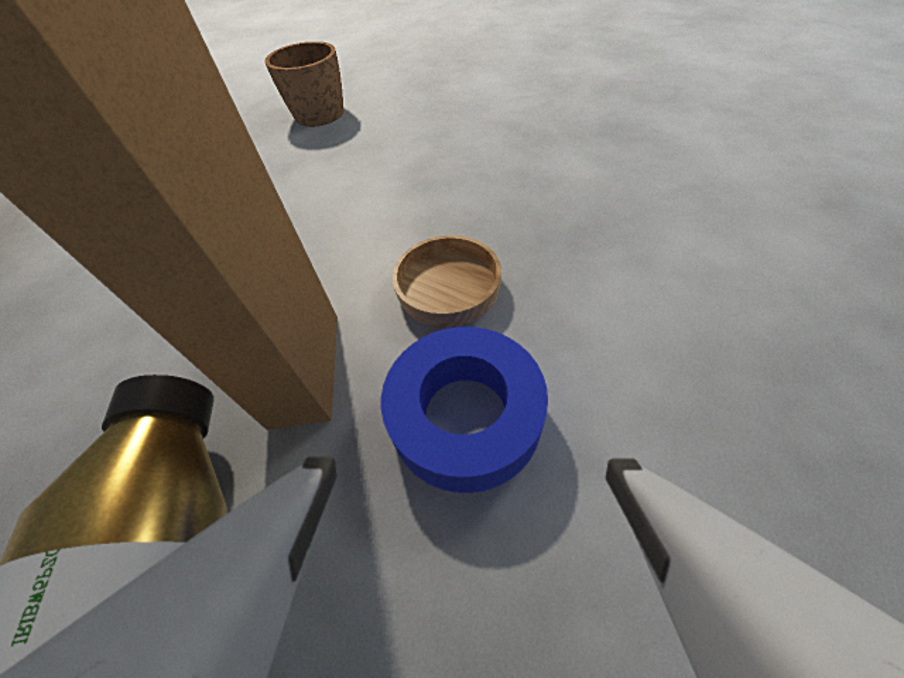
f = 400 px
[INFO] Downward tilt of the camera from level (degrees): 54
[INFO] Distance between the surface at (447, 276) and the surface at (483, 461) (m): 0.103
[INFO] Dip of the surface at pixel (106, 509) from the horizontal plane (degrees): 24
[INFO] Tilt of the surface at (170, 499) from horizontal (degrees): 54
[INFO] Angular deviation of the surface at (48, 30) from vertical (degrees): 0
